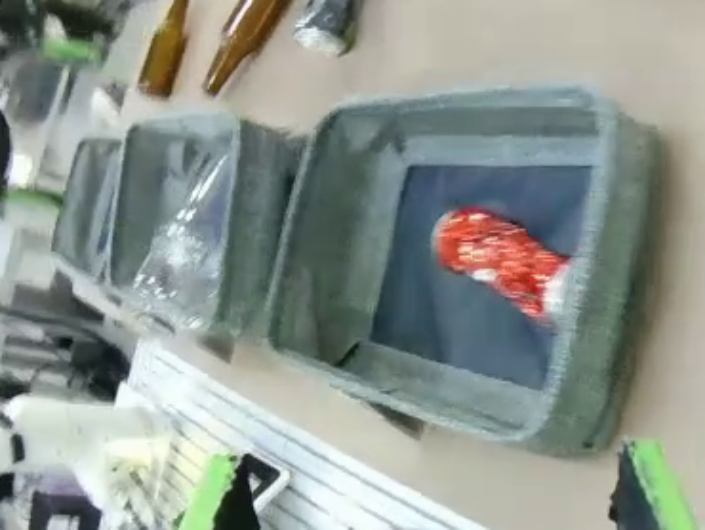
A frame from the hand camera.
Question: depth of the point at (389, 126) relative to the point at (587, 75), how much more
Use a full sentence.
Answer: With the point at (587, 75) set to zero depth, the point at (389, 126) sits at 10.1 centimetres.

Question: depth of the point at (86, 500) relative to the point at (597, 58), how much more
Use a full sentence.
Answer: With the point at (597, 58) set to zero depth, the point at (86, 500) sits at 202.3 centimetres.

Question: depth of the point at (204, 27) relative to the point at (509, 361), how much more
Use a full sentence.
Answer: With the point at (509, 361) set to zero depth, the point at (204, 27) sits at 56.4 centimetres.

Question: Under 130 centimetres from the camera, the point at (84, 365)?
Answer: no

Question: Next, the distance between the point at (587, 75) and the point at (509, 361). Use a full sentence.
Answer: The distance separating the point at (587, 75) and the point at (509, 361) is roughly 22.5 centimetres.

